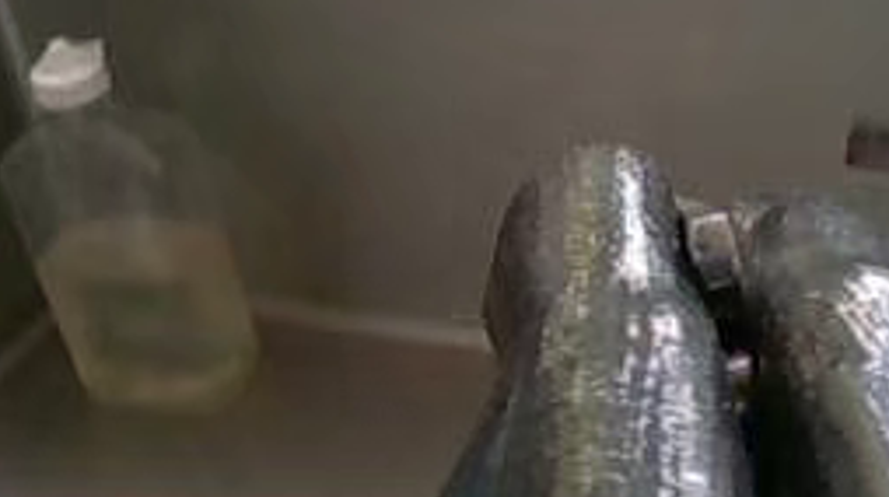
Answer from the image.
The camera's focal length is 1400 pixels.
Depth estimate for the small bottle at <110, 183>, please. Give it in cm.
56.5 cm.
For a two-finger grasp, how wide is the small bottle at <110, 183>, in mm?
82 mm.
